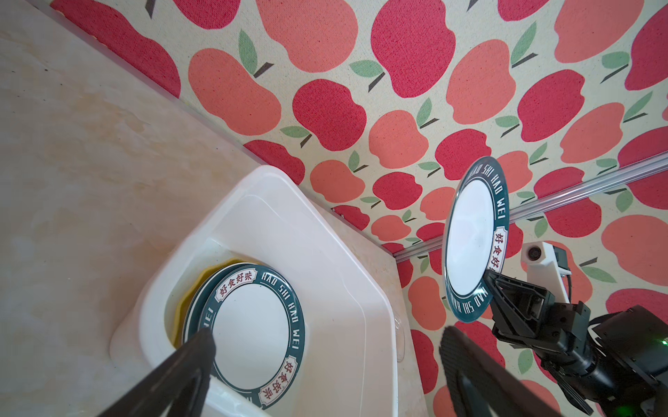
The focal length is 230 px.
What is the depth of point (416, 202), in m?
0.799
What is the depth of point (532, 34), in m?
0.441
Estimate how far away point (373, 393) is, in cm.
33.1
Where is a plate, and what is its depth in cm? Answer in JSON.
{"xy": [476, 233], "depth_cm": 32.3}
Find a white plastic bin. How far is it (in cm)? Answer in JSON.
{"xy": [265, 223], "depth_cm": 35.8}
